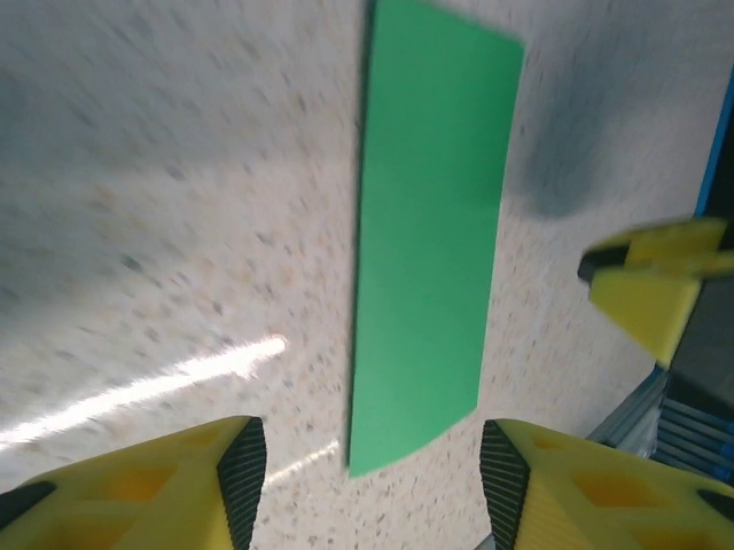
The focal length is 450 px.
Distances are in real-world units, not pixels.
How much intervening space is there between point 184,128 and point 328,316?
0.271 feet

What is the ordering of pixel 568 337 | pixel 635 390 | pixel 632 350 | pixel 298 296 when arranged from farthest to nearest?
pixel 635 390 > pixel 632 350 > pixel 568 337 > pixel 298 296

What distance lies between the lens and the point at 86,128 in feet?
0.339

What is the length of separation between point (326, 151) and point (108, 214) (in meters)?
0.069

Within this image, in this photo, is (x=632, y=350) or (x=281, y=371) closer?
(x=281, y=371)

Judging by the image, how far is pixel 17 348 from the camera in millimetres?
105

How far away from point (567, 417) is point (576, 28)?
0.996 feet

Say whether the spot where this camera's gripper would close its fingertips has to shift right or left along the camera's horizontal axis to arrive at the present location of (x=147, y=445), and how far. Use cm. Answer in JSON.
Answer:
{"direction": "left", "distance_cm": 3.8}

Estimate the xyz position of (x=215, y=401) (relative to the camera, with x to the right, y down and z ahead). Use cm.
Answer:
(-5.0, 4.2, 14.5)

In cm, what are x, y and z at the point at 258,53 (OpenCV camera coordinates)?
(-3.1, -6.3, 12.6)

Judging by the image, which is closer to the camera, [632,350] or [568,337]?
[568,337]

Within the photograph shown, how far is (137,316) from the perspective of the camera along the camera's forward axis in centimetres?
12.2

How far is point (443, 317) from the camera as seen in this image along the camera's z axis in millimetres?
220

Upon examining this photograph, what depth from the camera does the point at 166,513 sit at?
0.185 feet

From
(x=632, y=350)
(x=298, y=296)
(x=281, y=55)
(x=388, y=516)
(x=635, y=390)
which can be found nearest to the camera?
(x=281, y=55)

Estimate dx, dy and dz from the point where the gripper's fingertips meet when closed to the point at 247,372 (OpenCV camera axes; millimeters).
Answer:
(-42, -1, 58)

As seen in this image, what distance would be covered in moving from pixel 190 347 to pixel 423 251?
0.105 meters

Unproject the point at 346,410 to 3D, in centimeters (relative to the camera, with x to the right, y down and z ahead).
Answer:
(-0.9, 5.8, 19.0)

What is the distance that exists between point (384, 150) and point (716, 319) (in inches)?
5.29

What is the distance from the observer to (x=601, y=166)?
30.0 cm

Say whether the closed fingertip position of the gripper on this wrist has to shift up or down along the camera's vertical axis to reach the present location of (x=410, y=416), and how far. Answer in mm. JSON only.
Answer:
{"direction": "down", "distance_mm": 37}

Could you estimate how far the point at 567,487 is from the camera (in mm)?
63

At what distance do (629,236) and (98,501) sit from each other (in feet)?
0.763

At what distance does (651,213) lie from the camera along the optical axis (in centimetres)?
39.9

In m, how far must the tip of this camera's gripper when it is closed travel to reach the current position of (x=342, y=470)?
0.119

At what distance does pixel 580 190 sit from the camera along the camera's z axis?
0.945ft

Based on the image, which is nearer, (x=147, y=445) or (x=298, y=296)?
(x=147, y=445)
